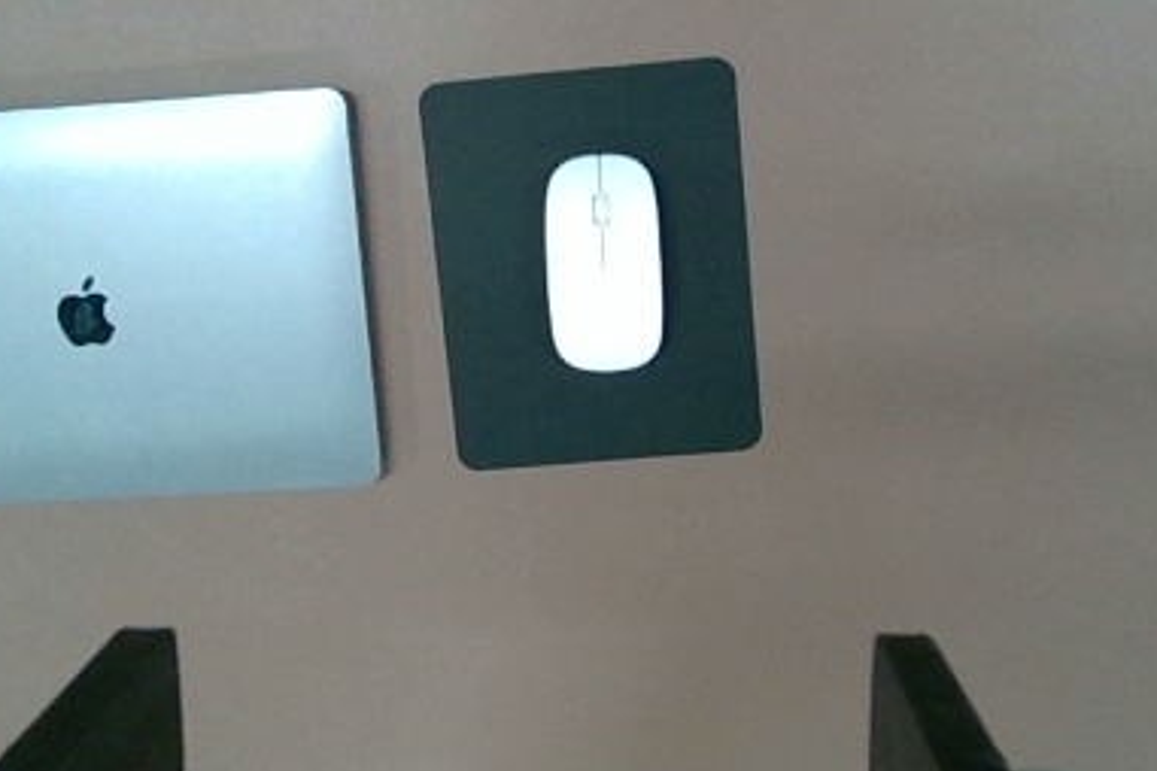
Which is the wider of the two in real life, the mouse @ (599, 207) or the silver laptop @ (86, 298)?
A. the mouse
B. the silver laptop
B.
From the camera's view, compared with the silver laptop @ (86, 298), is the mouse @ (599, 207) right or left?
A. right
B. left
A.
